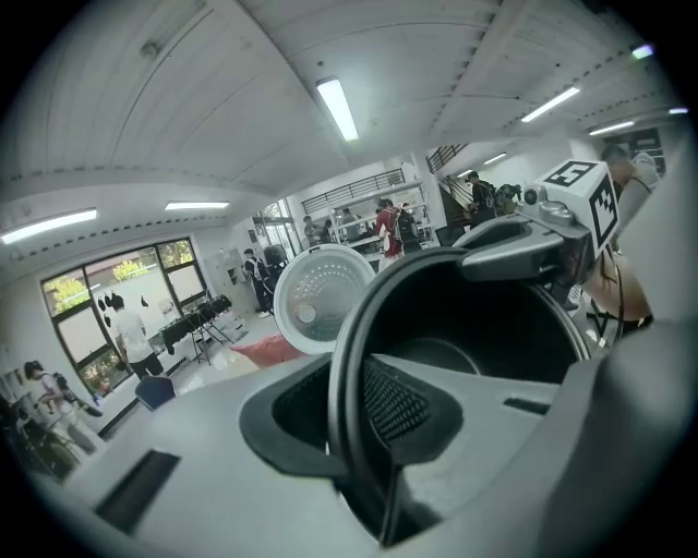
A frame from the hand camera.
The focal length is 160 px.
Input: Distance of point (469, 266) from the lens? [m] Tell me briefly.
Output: Estimated at 0.125 meters.
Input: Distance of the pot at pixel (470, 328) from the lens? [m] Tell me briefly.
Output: Estimated at 0.145 meters.
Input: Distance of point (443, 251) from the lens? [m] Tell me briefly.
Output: Estimated at 0.137 meters.
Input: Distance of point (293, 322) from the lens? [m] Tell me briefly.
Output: Estimated at 0.346 meters.
